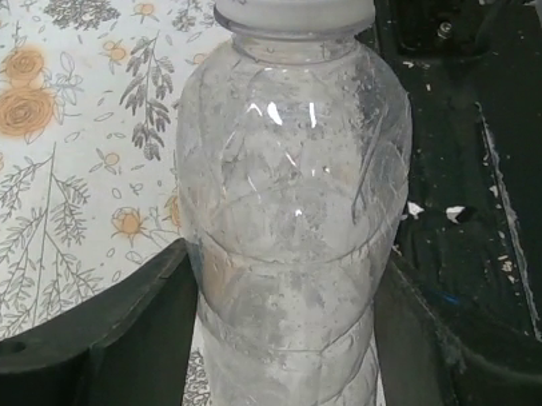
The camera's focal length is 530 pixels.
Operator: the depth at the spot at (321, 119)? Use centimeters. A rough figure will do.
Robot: About 10 centimeters from the camera.
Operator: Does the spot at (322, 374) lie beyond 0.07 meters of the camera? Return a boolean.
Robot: true
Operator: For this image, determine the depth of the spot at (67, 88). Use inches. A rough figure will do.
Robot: About 15 inches.
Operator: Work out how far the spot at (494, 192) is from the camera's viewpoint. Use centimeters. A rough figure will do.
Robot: It's roughly 34 centimeters from the lens.
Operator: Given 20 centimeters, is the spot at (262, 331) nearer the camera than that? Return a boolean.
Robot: true
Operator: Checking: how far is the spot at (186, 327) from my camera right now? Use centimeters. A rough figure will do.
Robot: Approximately 13 centimeters.
